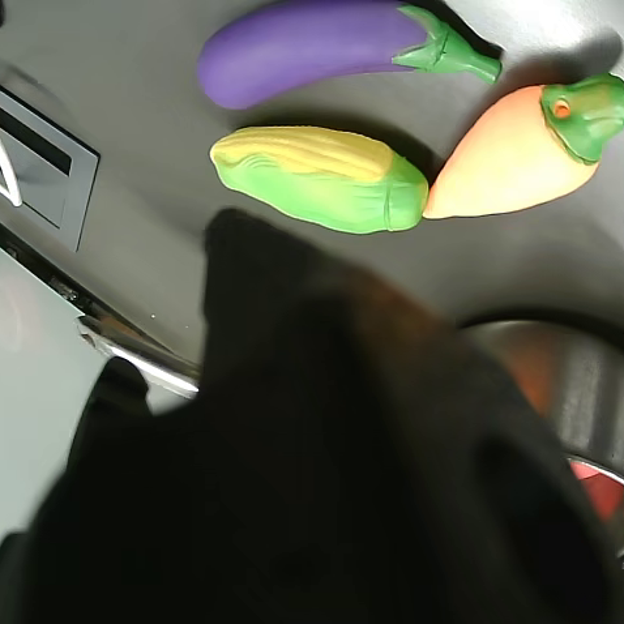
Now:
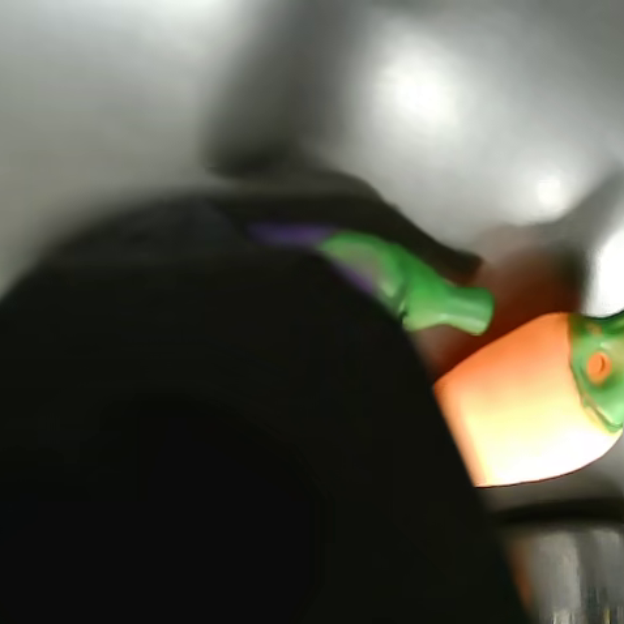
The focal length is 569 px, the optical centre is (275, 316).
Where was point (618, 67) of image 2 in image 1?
out of view
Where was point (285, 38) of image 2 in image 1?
out of view
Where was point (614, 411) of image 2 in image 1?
[575, 143]
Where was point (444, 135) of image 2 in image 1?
out of view
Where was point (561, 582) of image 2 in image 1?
[572, 371]
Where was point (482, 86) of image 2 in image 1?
out of view
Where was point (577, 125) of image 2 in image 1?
out of view
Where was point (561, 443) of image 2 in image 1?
[536, 153]
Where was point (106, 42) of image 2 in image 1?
out of view
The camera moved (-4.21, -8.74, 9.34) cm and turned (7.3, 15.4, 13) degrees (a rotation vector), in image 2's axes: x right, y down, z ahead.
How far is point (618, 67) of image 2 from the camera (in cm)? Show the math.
In image 1: out of view, so can't triangulate
Estimated depth ~ 9.7 cm
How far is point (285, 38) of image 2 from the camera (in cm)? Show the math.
In image 1: out of view, so can't triangulate
Estimated depth ~ 10.6 cm
